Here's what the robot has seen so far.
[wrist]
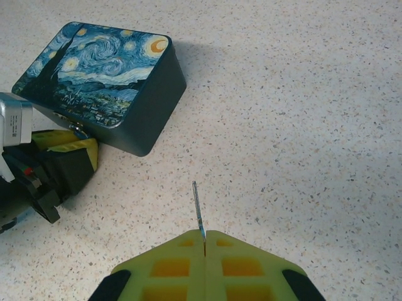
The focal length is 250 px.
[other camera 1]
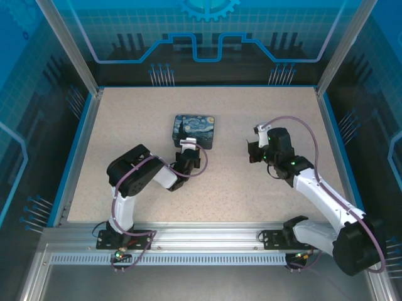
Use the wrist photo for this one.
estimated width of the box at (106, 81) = 185 millimetres
